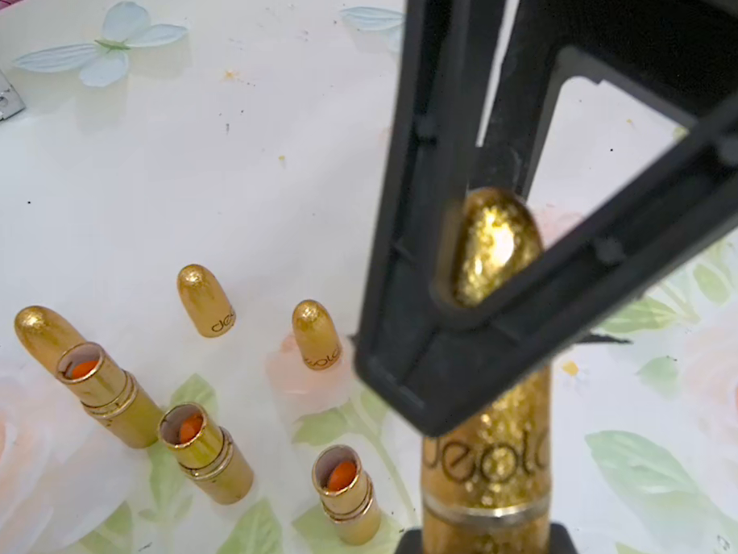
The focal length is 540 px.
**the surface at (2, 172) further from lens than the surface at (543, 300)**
yes

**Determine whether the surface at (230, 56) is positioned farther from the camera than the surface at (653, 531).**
yes

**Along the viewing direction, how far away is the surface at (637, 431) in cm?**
about 24.5 cm

